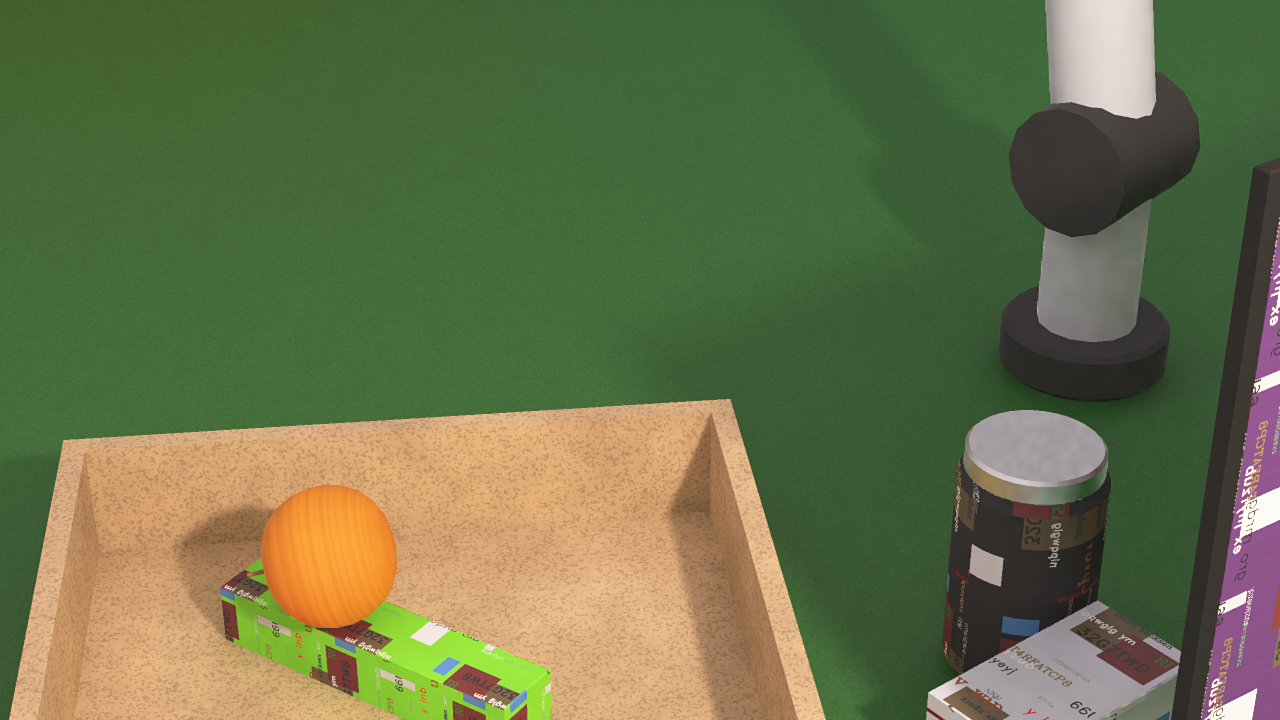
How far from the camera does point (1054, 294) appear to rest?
1516 mm

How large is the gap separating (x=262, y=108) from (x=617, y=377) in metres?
0.554

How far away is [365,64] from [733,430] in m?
0.810

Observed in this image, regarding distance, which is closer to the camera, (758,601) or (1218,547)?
(1218,547)

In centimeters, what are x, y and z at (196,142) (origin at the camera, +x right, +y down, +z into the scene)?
(-37.1, -18.2, 188.4)

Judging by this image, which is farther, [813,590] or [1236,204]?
[1236,204]

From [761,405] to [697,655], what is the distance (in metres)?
0.282

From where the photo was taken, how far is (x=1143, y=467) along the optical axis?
144.8 centimetres

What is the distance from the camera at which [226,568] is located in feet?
4.416

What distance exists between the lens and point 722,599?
1319mm

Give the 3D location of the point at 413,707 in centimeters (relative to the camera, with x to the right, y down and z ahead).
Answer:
(-12.2, 18.7, 121.3)

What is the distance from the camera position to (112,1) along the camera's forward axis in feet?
7.107

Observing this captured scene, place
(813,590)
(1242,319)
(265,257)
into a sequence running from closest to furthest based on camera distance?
1. (1242,319)
2. (813,590)
3. (265,257)

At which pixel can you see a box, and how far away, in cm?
(390, 659), 120.8 cm

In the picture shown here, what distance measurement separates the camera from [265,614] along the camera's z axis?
125.3 cm

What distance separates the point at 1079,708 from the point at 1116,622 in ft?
0.258

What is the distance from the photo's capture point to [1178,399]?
1521mm

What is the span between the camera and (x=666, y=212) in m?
1.769
